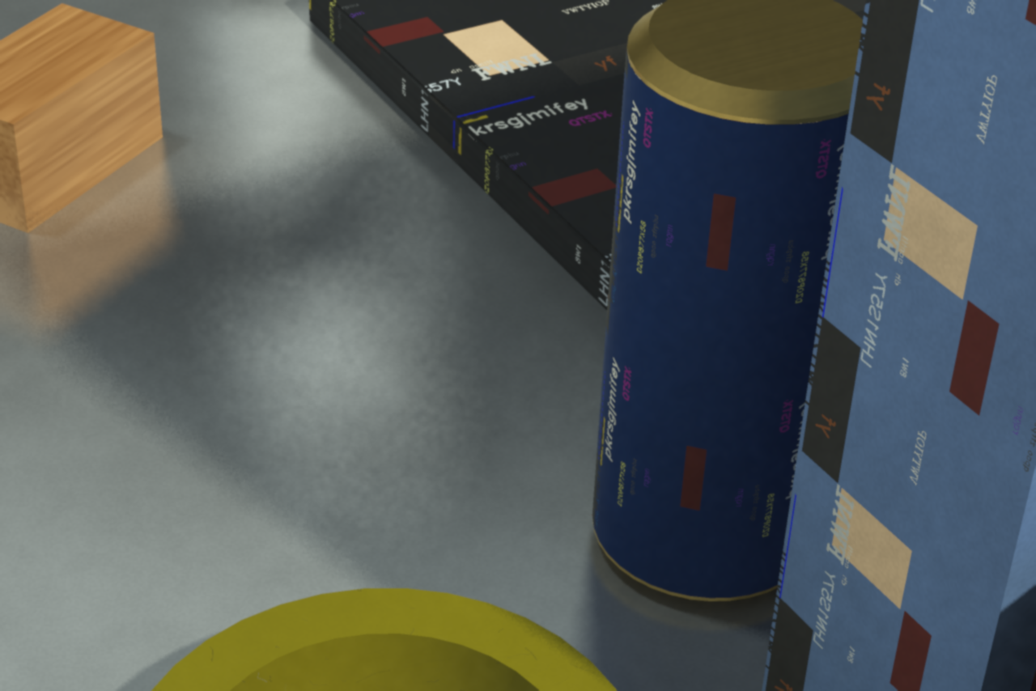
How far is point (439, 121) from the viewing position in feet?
2.024

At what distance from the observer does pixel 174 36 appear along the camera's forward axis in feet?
2.208

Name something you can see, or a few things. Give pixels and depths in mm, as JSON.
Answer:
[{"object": "can", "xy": [717, 285], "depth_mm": 410}]

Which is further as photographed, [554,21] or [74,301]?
[554,21]

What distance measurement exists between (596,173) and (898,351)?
26.4 centimetres

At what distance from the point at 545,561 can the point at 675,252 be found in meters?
0.099

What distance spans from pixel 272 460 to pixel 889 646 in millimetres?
194

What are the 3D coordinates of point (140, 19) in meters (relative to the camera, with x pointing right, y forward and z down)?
(-0.126, 0.682, -0.109)

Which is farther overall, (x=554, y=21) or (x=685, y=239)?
(x=554, y=21)

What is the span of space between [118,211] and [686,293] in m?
0.231

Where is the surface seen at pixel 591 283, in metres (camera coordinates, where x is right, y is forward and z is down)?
(0.020, 0.560, -0.017)

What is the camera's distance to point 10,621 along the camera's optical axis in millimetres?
454

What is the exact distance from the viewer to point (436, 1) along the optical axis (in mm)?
666

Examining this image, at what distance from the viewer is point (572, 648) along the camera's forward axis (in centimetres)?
42.0

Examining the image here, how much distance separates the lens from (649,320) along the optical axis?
42.4 centimetres

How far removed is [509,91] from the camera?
621mm

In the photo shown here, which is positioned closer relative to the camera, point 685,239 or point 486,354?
point 685,239

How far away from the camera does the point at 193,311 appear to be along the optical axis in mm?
550
